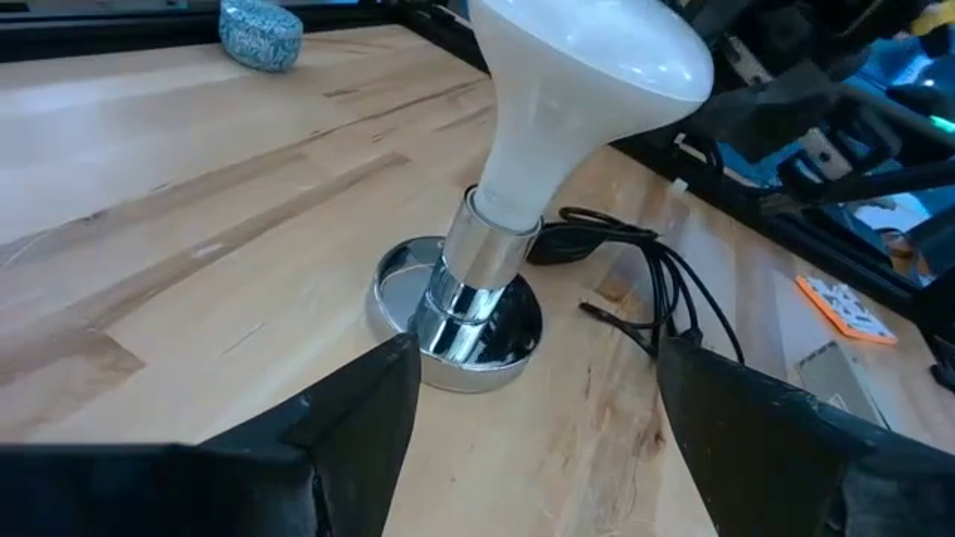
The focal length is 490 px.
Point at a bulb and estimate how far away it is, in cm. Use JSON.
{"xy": [599, 61], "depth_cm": 14.3}
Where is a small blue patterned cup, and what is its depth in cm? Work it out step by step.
Pixel: (260, 30)
Edges: (220, 35), (302, 35)
Span in the image = 302 - 220 = 82 px
Physical span: about 6.4 cm
Depth = focal length * physical span / span in the image = 490 * 6.4 / 82 = 38.2 cm
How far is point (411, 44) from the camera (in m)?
0.610
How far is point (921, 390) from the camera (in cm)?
43.4
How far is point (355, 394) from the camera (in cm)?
7.5
